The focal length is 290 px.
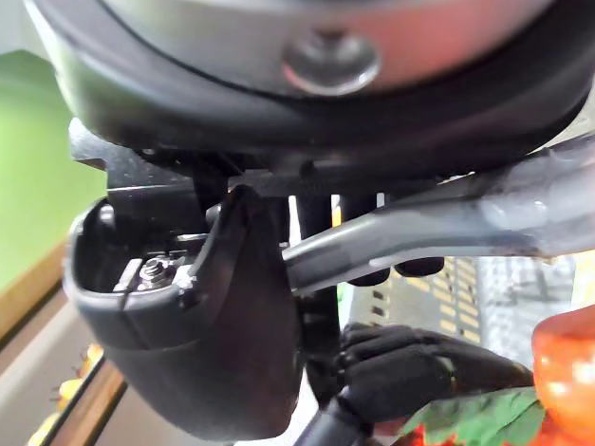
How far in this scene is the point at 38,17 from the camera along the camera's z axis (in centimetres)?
4.3

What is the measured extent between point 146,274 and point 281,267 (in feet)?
0.107

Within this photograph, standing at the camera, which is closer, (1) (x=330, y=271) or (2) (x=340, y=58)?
(2) (x=340, y=58)

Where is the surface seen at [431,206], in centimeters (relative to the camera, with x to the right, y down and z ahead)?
(3.3, -0.4, 6.9)

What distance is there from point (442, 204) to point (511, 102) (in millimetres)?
26

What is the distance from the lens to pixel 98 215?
0.062 meters

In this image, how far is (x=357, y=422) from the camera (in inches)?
3.91

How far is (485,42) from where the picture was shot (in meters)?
0.043

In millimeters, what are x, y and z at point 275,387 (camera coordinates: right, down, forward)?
(-6, 44, 76)

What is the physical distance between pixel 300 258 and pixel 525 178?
5.8 cm

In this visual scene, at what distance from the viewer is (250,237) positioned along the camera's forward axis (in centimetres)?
6.4

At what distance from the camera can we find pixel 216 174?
0.064 meters

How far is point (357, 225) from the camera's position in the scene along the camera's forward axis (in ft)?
0.261

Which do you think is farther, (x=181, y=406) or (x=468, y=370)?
(x=468, y=370)

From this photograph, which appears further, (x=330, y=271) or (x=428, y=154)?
(x=330, y=271)

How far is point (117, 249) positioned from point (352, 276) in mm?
60

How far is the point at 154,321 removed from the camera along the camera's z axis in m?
0.049

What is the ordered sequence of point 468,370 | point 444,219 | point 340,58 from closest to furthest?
point 340,58
point 444,219
point 468,370

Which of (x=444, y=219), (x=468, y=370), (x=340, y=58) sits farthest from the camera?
(x=468, y=370)

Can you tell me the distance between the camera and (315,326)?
4.78 inches

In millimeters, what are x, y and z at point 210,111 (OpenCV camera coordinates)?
(-14, -18, 48)

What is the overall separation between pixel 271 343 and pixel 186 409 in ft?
0.076

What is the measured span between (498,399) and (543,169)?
3.15 inches
